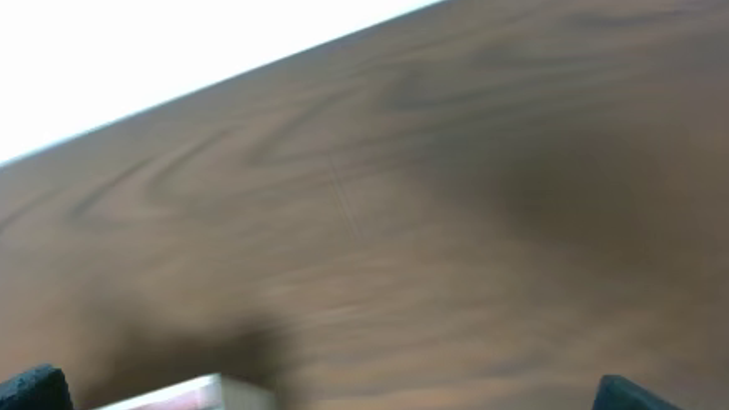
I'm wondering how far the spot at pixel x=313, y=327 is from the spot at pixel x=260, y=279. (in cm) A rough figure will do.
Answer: roughly 6 cm
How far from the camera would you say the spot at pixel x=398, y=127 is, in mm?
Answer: roughly 466 mm
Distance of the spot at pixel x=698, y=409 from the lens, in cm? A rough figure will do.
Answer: roughly 33 cm
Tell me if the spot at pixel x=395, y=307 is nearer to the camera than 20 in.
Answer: yes
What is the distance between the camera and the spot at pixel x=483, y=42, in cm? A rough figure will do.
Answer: roughly 48 cm
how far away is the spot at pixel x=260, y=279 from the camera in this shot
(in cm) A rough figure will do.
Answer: roughly 44 cm
